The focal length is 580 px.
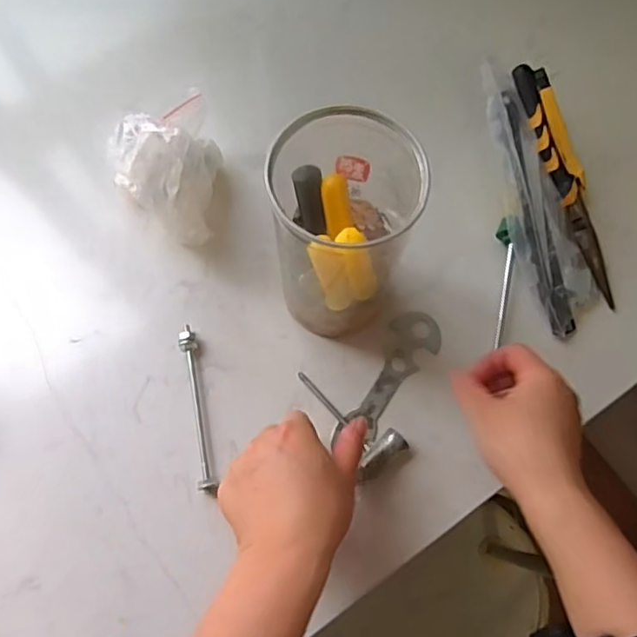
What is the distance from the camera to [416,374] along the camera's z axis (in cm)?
45.2

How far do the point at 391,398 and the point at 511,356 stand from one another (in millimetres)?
102

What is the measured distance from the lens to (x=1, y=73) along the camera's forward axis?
4.324ft

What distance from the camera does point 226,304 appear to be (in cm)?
46.9

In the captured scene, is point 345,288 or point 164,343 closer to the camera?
point 345,288

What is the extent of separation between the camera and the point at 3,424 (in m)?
0.442

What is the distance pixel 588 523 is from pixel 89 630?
1.084 ft

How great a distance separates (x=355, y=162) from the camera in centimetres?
37.8

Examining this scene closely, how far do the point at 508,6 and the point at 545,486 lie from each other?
1.496 ft

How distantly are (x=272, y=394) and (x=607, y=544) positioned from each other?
0.248 m

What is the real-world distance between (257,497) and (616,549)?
0.189 meters

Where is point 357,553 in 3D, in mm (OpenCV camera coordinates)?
(28, 167, 408)

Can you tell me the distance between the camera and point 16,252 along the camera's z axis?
4.038ft

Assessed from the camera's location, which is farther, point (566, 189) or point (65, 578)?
point (566, 189)

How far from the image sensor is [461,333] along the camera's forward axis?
1.537 feet

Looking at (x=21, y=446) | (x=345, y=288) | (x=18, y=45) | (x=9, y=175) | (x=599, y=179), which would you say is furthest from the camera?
(x=18, y=45)

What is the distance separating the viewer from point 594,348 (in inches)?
18.10

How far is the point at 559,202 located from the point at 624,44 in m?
0.209

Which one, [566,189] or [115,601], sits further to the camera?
[566,189]

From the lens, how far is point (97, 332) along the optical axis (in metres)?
0.467

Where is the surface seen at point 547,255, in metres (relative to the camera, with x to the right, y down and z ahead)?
(0.175, -0.048, 0.449)

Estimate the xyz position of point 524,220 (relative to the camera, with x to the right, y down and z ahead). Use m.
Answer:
(0.159, -0.075, 0.454)

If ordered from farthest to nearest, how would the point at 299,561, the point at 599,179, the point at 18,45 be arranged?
the point at 18,45, the point at 599,179, the point at 299,561
